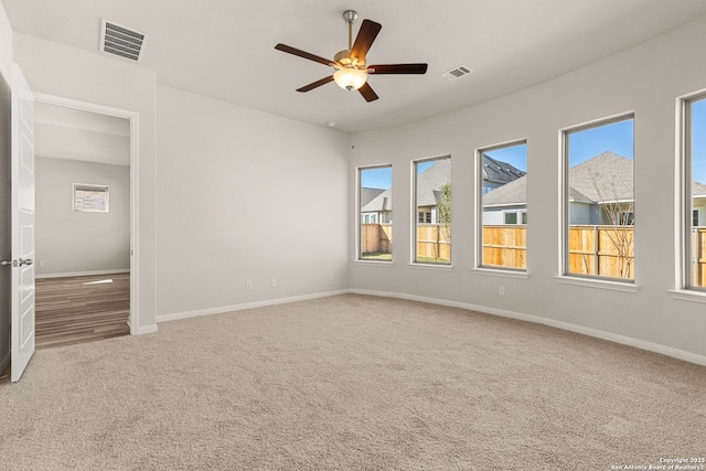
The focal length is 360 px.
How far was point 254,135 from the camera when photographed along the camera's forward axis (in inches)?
210

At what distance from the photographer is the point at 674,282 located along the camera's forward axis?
327 cm

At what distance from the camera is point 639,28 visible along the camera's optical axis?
10.5 feet

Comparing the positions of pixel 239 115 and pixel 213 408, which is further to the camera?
pixel 239 115

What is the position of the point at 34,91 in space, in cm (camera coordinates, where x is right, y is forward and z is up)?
(-300, 338, 136)

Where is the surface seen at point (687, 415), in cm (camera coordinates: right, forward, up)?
(208, 223, -112)

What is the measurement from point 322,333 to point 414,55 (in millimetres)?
3094

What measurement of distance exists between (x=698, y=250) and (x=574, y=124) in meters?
1.74

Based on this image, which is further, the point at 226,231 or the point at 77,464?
the point at 226,231

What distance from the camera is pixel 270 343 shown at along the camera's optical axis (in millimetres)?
3637

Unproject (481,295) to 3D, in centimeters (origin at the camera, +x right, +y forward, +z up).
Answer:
(181, 506, -84)

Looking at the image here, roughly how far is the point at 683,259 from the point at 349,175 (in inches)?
186

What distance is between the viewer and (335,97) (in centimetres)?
486

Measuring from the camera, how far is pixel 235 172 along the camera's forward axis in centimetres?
515

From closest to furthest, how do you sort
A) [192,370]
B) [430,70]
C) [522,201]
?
[192,370], [430,70], [522,201]

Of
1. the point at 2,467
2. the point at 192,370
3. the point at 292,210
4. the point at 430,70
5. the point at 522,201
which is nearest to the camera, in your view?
the point at 2,467

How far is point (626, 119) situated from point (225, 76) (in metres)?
4.41

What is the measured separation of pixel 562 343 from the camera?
3.63 meters

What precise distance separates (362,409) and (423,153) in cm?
437

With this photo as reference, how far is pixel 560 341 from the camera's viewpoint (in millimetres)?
3697

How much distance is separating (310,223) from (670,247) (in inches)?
180

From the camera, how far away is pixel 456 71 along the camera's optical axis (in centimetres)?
401

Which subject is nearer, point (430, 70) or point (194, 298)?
point (430, 70)
